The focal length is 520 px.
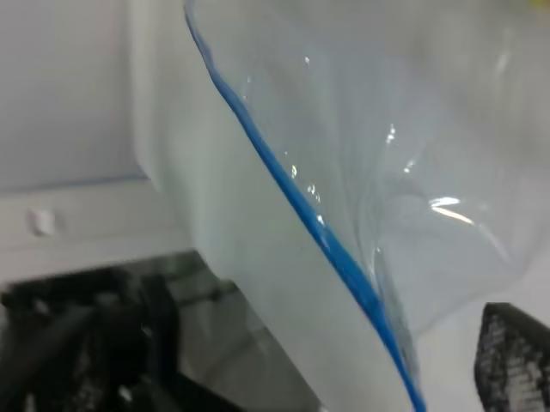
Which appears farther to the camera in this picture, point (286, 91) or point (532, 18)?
point (286, 91)

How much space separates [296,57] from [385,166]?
11.2 centimetres

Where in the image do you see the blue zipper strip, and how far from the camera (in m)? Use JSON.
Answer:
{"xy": [331, 245], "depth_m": 0.335}

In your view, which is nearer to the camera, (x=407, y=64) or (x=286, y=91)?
(x=407, y=64)

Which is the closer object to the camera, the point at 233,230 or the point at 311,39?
the point at 311,39

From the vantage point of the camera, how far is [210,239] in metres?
0.56

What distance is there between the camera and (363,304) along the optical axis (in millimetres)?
311

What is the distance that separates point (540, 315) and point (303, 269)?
19.1 cm

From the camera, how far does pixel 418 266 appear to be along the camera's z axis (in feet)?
0.85

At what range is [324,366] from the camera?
14.42 inches

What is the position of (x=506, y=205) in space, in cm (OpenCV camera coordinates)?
(9.3, -0.1, 20.7)

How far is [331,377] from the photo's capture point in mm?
360

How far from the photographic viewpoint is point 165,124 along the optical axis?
0.66m

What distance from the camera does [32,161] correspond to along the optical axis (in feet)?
2.89

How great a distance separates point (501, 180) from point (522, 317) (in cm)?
11.4

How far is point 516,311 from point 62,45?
2.572 ft

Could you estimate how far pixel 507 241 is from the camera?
0.683 feet

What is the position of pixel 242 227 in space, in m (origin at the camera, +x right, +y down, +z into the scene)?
(-0.027, 0.016, 0.469)
